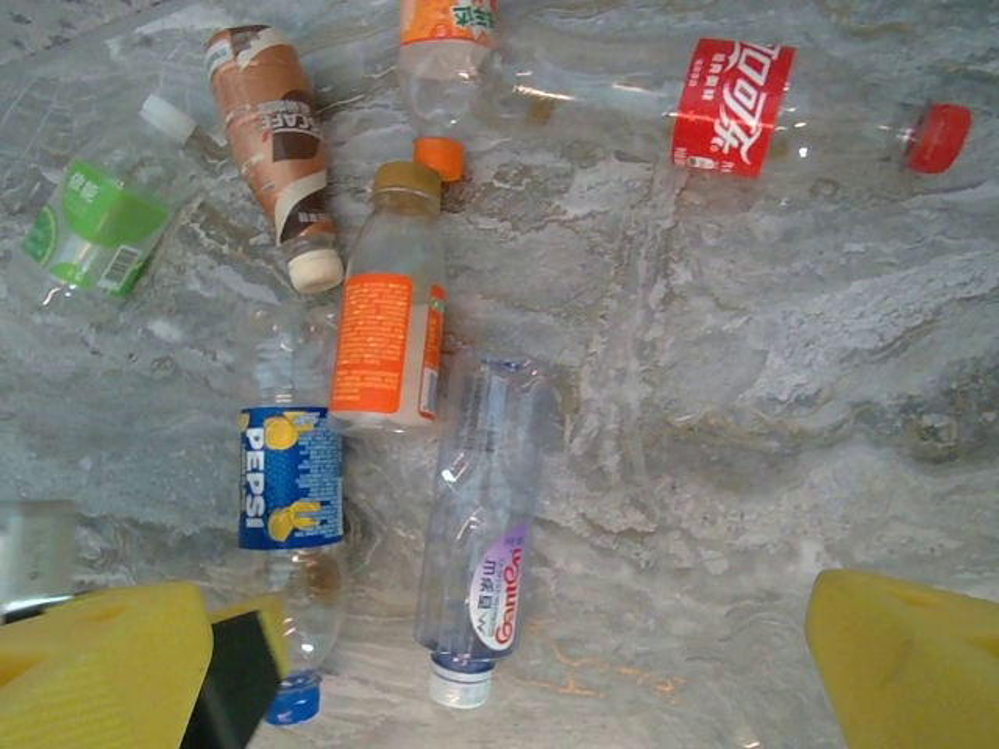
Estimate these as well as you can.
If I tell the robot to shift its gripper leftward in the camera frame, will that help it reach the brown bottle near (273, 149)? Yes.
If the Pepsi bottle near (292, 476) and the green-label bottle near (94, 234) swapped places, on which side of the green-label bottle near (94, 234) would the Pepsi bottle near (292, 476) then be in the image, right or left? Left.
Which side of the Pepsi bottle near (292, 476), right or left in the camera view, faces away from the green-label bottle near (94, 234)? Right.
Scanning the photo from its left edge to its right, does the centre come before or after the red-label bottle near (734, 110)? Before.
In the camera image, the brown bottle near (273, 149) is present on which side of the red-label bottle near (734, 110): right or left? Left.
